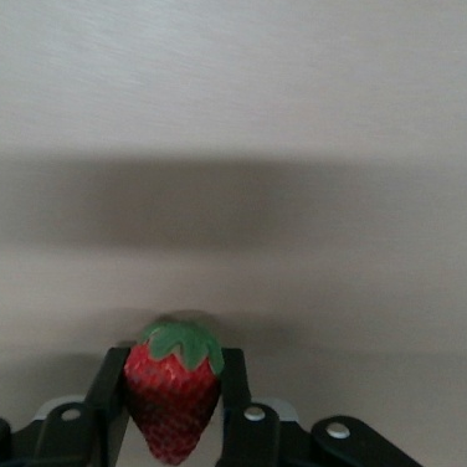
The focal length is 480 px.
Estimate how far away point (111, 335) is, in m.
0.158
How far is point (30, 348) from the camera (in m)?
0.157
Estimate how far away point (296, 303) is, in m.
0.160
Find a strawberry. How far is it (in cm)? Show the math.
Position in the image: (170, 403)
Endpoints: (144, 437), (199, 326)
Span in pixels = √((199 - 144)² + (437 - 326)²) = 124 px
Actual span ≈ 3.6 cm
Depth = focal length × actual span / span in pixels = 480 × 3.6 / 124 = 13.9 cm
